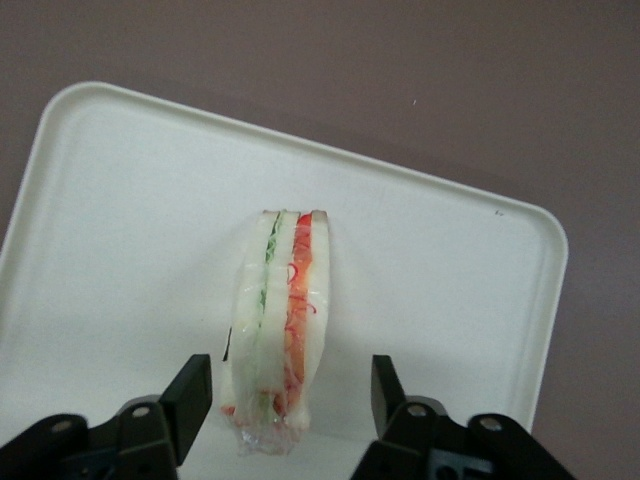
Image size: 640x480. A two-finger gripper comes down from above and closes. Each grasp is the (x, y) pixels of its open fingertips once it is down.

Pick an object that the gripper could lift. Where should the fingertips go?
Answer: [[214, 312], [340, 330]]

